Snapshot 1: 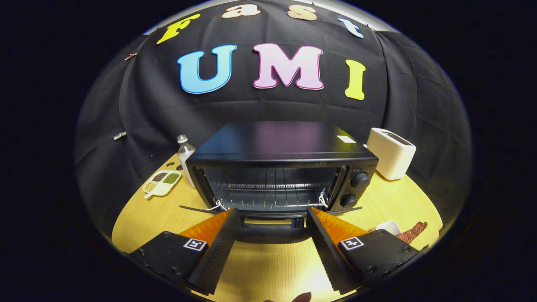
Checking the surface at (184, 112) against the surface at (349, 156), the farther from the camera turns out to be the surface at (184, 112).
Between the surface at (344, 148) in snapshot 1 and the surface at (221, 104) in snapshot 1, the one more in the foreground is the surface at (344, 148) in snapshot 1.
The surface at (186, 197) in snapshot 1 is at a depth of 13 inches.
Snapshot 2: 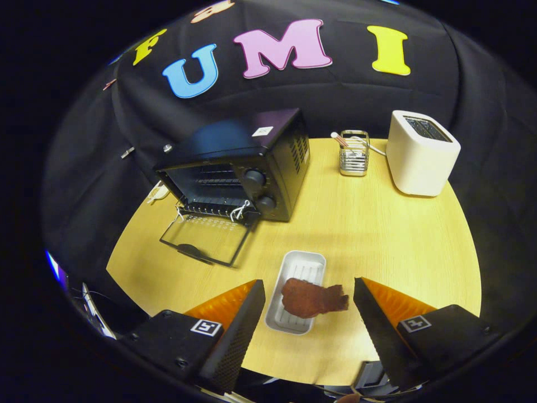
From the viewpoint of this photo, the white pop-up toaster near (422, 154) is 9 inches away.
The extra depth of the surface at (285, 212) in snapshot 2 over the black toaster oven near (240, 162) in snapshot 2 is 3 inches.
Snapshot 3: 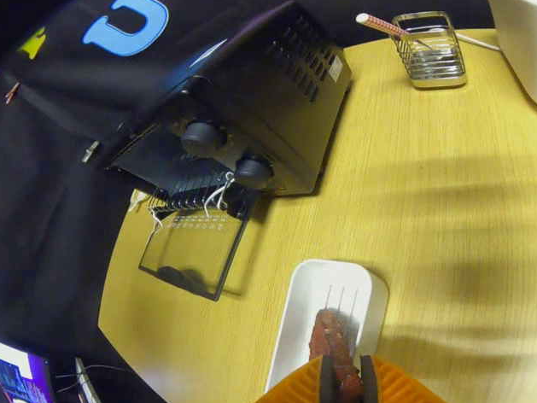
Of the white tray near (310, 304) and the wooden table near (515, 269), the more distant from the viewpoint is the white tray.
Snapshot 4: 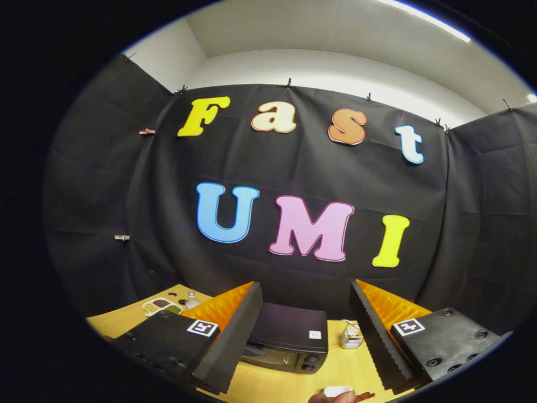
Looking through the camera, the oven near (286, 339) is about 12 inches away.
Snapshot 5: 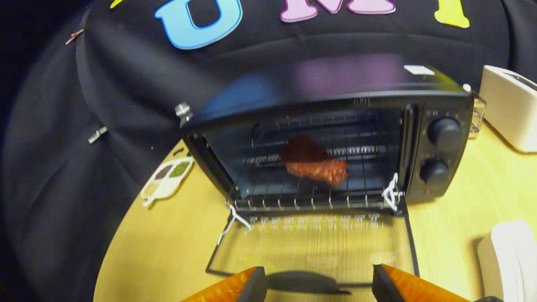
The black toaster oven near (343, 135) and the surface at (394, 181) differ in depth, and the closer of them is the surface at (394, 181).
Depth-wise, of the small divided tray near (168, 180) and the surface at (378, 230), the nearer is the surface at (378, 230).
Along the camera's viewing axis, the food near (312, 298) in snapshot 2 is 9 inches out.
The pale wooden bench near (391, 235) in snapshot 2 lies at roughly 11 inches from the camera.
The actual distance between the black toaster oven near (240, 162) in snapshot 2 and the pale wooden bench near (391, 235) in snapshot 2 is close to 12 inches.
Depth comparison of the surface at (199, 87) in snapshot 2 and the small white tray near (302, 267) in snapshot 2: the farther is the surface at (199, 87) in snapshot 2.
